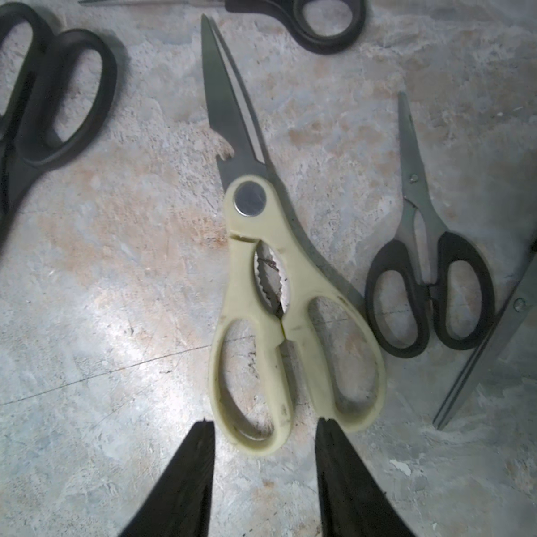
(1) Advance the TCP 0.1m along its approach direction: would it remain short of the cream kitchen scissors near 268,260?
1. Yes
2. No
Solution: 2
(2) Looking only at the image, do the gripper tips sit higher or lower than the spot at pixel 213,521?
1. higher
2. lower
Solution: 1
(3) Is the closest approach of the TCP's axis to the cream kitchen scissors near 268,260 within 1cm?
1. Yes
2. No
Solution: 2
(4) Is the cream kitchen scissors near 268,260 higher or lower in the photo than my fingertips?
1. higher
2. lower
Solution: 1
